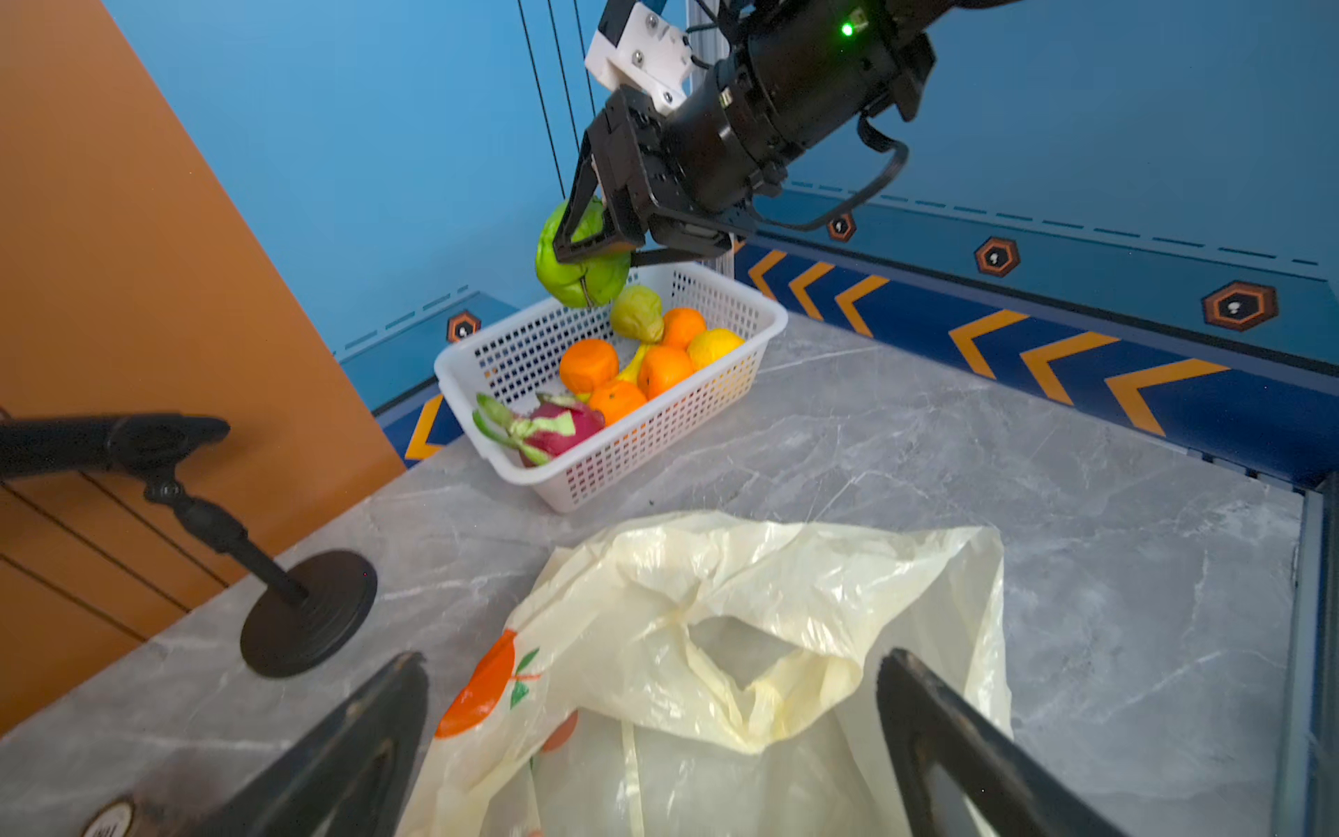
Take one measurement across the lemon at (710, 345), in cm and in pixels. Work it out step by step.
Actual size: about 5.8 cm
Edges: (689, 358), (733, 332)
Size in pixels = sqrt((733 - 689)^2 + (358 - 332)^2) = 51 px
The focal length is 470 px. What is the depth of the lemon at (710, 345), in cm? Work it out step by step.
Depth = focal length * actual size / size in pixels = 470 * 5.8 / 51 = 53.5 cm
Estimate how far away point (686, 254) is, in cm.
31.7
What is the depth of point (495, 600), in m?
0.438
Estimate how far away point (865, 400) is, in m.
0.558
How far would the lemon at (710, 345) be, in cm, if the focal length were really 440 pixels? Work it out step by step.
Depth = focal length * actual size / size in pixels = 440 * 5.8 / 51 = 50.0 cm
